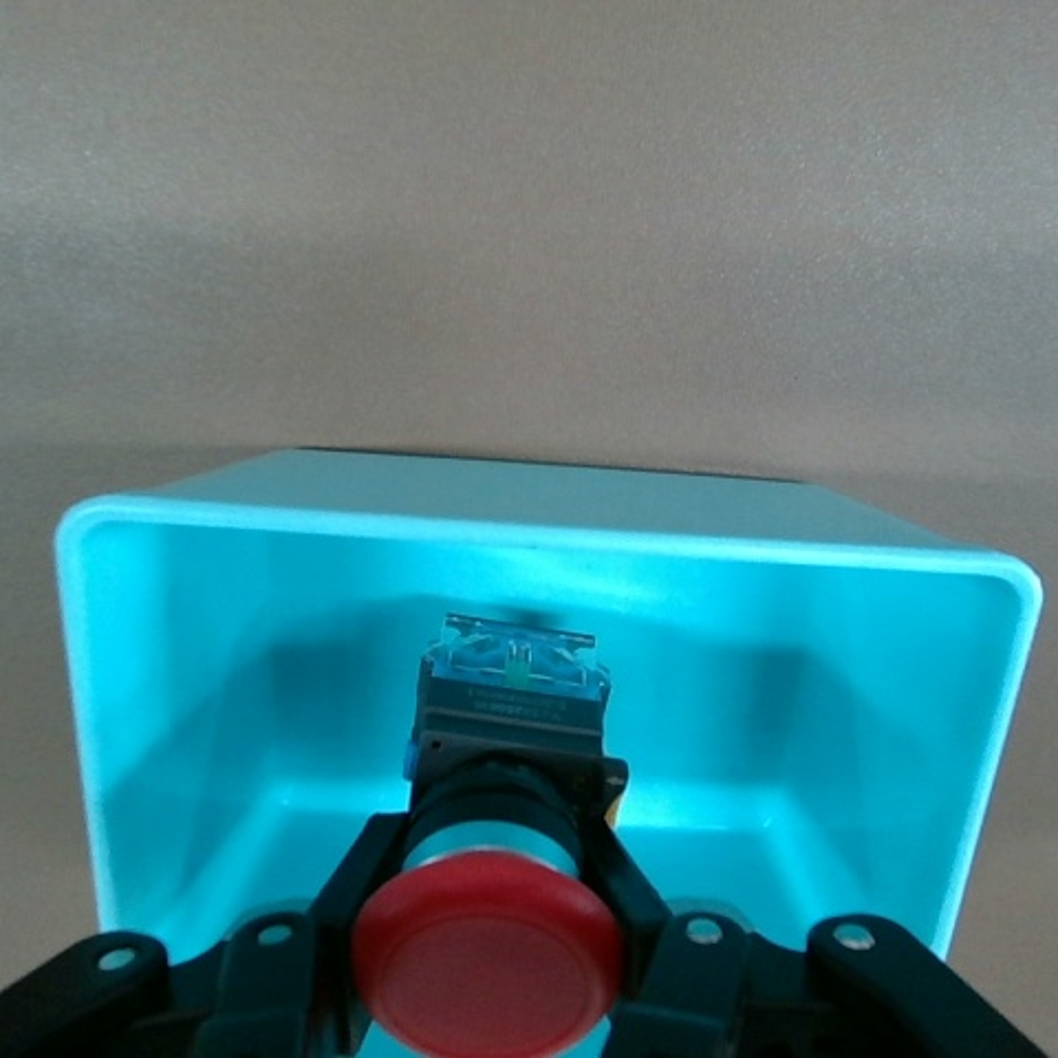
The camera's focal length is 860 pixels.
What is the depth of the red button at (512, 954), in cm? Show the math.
Physical span ≈ 3.5 cm
Endpoints: (353, 954), (620, 954)
Span in pixels = 620 − 353 = 267 px
Depth = focal length × physical span ÷ span in pixels = 860 × 3.5 ÷ 267 = 11.3 cm
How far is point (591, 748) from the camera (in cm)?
14.6
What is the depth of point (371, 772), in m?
0.210
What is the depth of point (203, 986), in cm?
11.1
